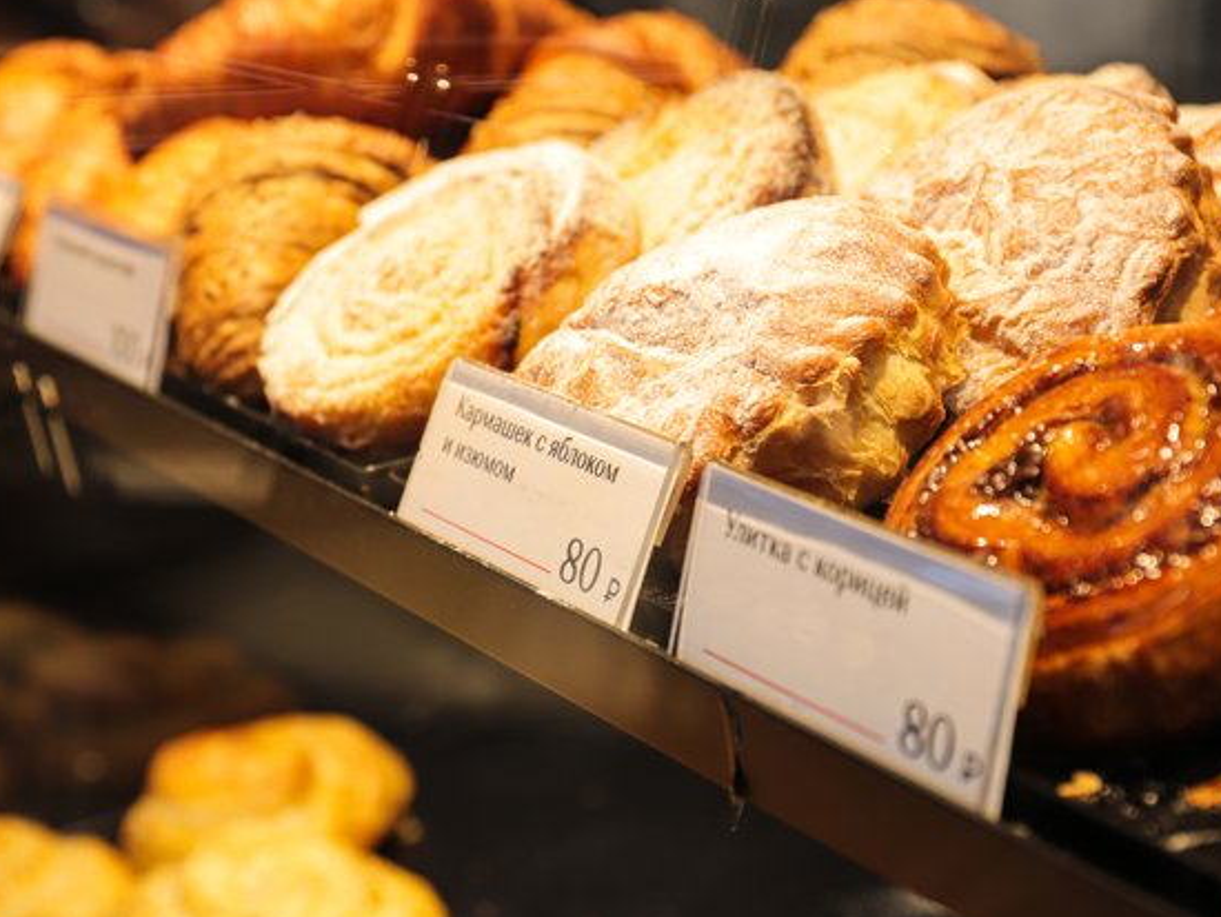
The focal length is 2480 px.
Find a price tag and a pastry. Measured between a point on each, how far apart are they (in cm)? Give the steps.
Price tag: pixel (860, 636), depth ≈ 48.2 cm
Pastry: pixel (1182, 511), depth ≈ 48.5 cm
Offset in the image plane ≈ 6.8 cm
Depth offset = 48.5 − 48.2 = 0.3 cm
Distance = √(offset in the image plane² + depth offset²) = √(6.8² + 0.3²) = 6.8 cm
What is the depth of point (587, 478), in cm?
55.5
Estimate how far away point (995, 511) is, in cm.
51.2
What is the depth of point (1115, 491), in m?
0.496
